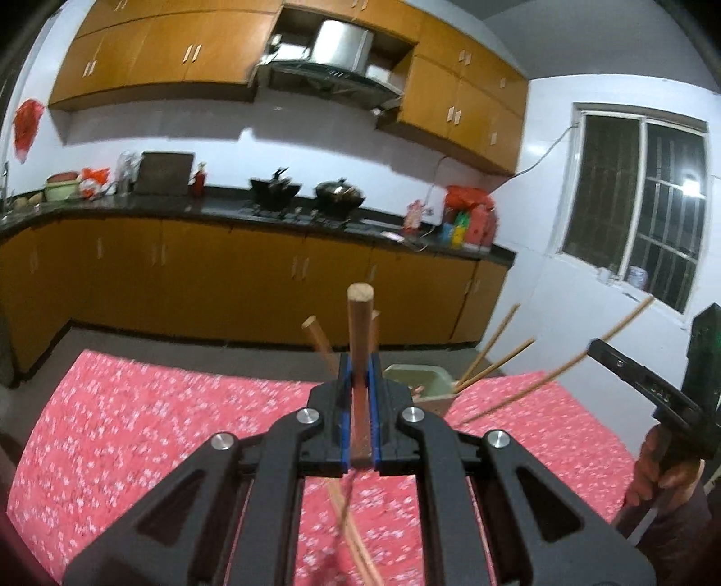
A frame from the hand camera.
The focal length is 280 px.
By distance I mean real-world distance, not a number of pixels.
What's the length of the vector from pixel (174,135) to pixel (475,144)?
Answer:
82.8 inches
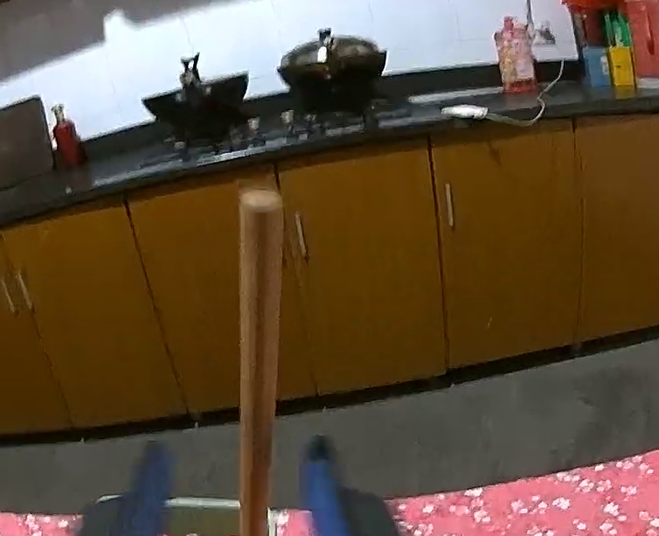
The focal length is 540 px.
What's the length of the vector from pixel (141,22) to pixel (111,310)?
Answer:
39.4 inches
